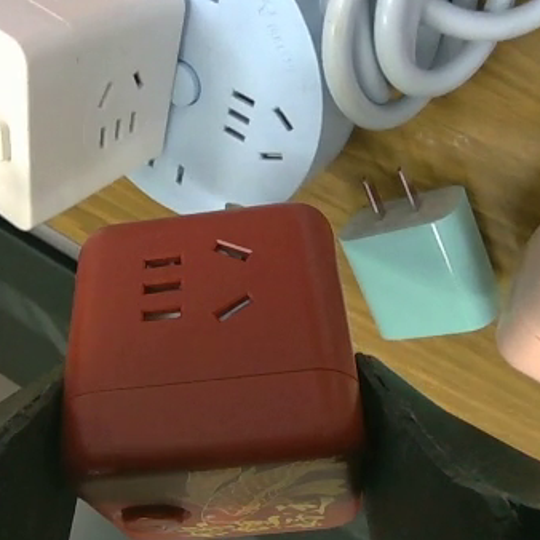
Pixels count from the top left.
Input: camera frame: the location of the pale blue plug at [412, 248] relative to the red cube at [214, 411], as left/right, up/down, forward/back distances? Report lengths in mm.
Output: 59 mm to the right, then 34 mm up, then 91 mm forward
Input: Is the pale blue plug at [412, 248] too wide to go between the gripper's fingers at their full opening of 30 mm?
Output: yep
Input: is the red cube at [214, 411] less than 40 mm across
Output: nope
